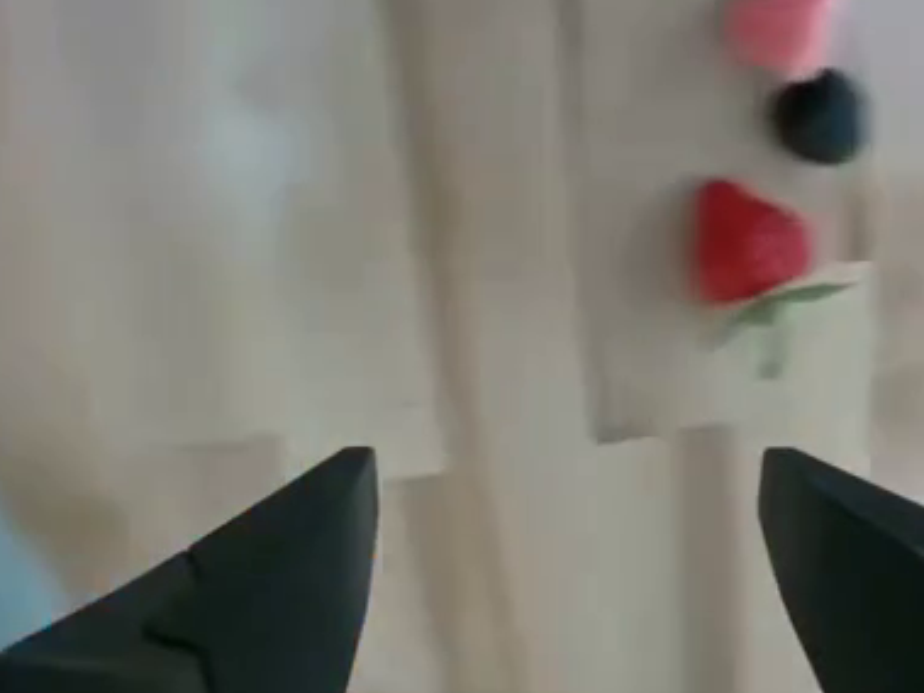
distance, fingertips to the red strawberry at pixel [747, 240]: 12.9 cm
